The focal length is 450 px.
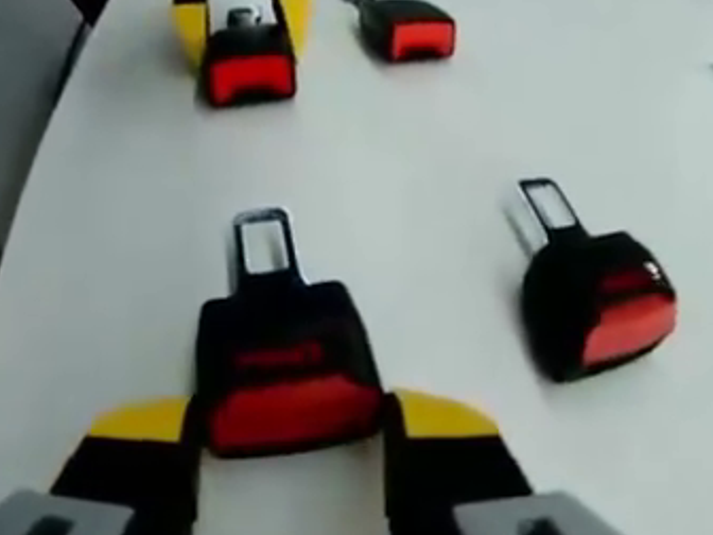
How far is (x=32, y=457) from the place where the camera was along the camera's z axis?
11.1 centimetres

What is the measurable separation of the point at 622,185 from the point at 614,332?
11.8cm

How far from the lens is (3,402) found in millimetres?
120

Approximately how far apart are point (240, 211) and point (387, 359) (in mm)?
88

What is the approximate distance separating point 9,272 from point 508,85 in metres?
0.299

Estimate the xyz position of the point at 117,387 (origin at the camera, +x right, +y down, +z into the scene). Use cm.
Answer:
(-7.8, 4.3, 13.2)

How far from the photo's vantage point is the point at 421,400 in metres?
0.109

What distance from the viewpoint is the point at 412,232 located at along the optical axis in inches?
7.16

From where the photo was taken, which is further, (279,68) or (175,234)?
(279,68)

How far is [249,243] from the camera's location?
173mm

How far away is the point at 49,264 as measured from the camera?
6.27 inches

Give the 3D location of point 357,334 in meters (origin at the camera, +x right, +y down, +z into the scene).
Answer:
(0.001, 0.019, 0.125)

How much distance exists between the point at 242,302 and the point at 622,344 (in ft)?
0.413

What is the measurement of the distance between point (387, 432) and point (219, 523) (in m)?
0.056

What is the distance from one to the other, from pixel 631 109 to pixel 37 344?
0.366m

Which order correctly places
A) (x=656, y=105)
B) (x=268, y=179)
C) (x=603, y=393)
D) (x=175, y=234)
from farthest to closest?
1. (x=656, y=105)
2. (x=268, y=179)
3. (x=175, y=234)
4. (x=603, y=393)

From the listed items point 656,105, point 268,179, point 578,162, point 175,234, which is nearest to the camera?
point 175,234

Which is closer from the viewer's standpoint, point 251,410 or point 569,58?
point 251,410

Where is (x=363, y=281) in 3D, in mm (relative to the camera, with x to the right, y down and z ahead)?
(3, 5, 166)

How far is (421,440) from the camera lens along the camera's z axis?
93 millimetres

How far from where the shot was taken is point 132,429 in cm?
8.7

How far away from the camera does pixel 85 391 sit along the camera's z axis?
129 mm
